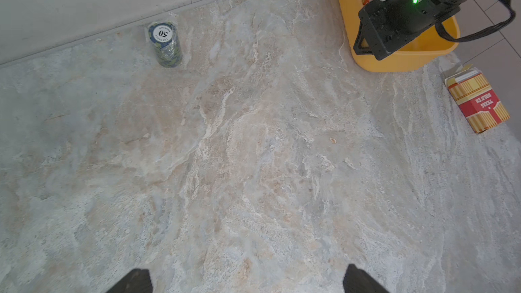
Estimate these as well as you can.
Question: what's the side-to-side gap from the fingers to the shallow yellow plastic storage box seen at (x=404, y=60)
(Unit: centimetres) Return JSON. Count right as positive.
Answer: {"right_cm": 24.0}

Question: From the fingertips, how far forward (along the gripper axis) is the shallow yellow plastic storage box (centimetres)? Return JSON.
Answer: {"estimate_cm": 30.8}

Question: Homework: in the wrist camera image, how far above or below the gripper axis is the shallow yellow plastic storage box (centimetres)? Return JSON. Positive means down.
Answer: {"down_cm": -4.2}

